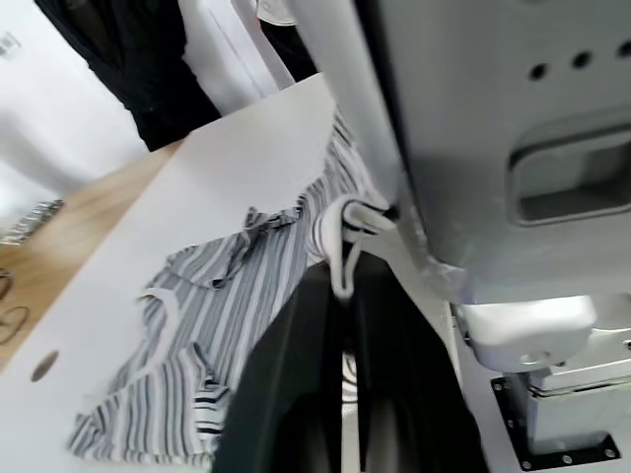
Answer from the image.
* **deeper of the spot at pixel column 135, row 356 and the spot at pixel column 246, row 212:** the spot at pixel column 246, row 212
* **est. distance the spot at pixel column 330, row 29 to the spot at pixel column 135, row 356:** 394 mm
* **the spot at pixel column 141, row 444 depth from viewpoint:** 262 mm
* **distance camera to the spot at pixel column 505, row 256:** 74 mm
* **the spot at pixel column 330, row 29 depth:** 53 mm
* **nearest pick (the spot at pixel column 146, row 311, the spot at pixel column 140, row 373):** the spot at pixel column 140, row 373
